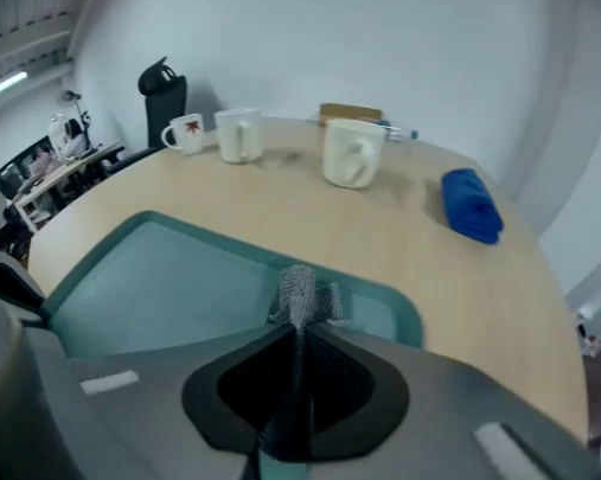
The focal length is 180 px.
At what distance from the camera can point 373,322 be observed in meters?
0.121

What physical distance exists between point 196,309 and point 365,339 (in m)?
0.126

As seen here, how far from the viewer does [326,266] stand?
16.1 centimetres

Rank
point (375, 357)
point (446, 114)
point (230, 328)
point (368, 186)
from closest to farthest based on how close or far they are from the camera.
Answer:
point (375, 357), point (230, 328), point (368, 186), point (446, 114)

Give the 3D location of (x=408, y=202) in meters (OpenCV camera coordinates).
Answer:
(0.163, -0.057, 0.240)

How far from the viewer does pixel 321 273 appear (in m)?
0.148

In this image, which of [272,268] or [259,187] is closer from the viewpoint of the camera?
[272,268]

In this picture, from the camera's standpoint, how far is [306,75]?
0.583m

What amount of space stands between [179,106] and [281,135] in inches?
25.89

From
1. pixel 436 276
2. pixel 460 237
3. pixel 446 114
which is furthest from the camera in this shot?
pixel 446 114

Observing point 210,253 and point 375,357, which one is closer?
point 375,357

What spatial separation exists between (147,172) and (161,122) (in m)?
0.783

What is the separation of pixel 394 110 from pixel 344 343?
80.1 cm

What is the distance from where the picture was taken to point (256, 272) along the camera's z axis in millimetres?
154

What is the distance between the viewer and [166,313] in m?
0.122

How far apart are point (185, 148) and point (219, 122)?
17.2cm

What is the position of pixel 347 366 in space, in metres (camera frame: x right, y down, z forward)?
(0.020, 0.054, 0.065)

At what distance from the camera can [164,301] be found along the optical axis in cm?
12.9

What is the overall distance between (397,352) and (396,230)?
164 millimetres

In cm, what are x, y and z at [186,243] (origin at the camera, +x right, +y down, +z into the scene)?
(-12.4, 0.4, 17.6)

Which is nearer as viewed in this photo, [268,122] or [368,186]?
[368,186]

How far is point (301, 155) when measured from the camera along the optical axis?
0.358 metres

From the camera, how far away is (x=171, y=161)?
0.364m
